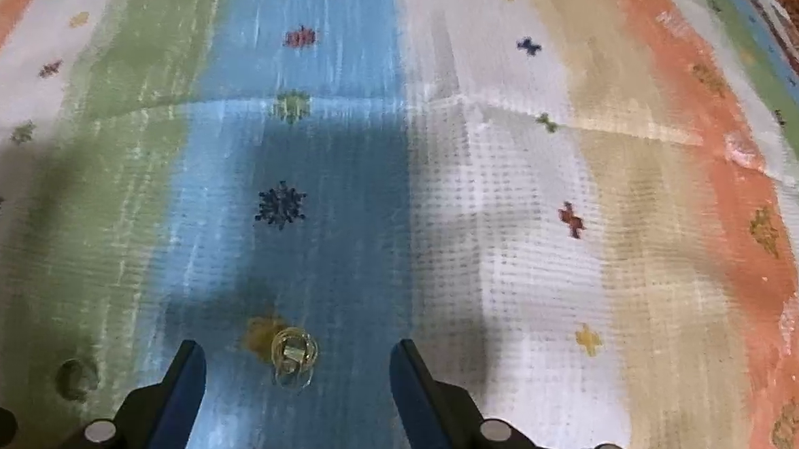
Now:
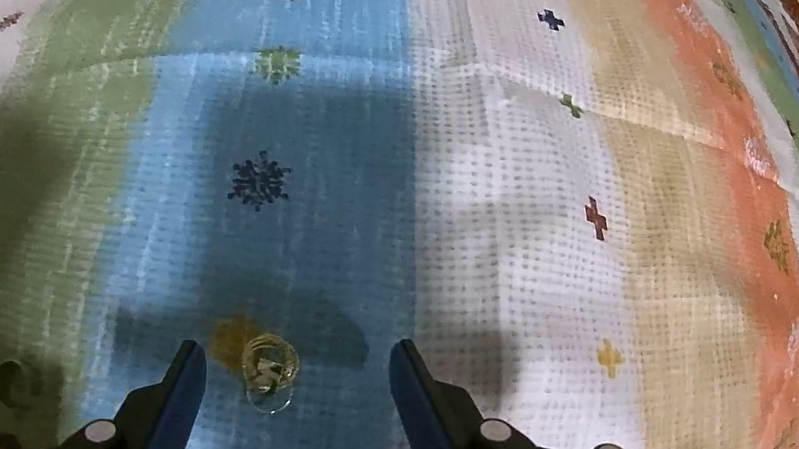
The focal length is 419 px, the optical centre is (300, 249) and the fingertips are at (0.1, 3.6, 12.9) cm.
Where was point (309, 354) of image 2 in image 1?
[325, 342]
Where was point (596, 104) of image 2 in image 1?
[572, 119]
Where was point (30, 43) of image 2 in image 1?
[72, 90]
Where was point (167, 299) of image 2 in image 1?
[208, 303]
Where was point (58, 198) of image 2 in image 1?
[110, 224]
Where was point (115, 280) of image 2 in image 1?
[164, 290]
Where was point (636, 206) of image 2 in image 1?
[612, 207]
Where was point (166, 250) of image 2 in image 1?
[207, 264]
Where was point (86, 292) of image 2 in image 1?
[138, 301]
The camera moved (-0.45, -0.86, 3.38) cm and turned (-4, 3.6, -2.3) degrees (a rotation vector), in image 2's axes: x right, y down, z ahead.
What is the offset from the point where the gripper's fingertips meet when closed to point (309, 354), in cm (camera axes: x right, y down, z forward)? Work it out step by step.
Same point in image 1: (325, 342)
Lens distortion: small
With the camera's turn undone = (325, 342) rotated by (4, -3.6, 2.3) degrees = (295, 312)
Shift in y = 312 - 354 = -42 px
Pixels from centre = 312 - 249 = 63 px
Depth = (focal length · move down - pixels from centre · move ahead) / shift = (419 · (-0.86) - 63 · 3.38) / (-42) = (-360.34 - 212.94) / (-42) = -573.28 / (-42) = 13.6 cm
Right of the camera = (x - centre x) · depth / focal length = (309 - 300) · 13.6 / 419 = 0.3 cm
Down from the camera = (y - centre y) · depth / focal length = (354 - 249) · 13.6 / 419 = 3.4 cm
Offset = (right, down, depth) - fingertips = (0.3, 3.4, 13.6) - (0.1, 3.6, 12.9) = (0.2, -0.2, 0.7) cm
If I closed now, would that point be between the fingertips? maybe
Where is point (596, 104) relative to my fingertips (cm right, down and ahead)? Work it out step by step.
Same point in image 1: (572, 119)
Lens distortion: too large to triangulate
Depth by eye ≈ 16.1 cm
Right of the camera ≈ 14.8 cm
Down from the camera ≈ -7.2 cm
Offset = (right, down, depth) - fingertips = (14.8, -7.2, 16.1) - (0.1, 3.6, 12.9) = (14.7, -10.8, 3.2) cm
If I closed now, would that point be between the fingertips? no
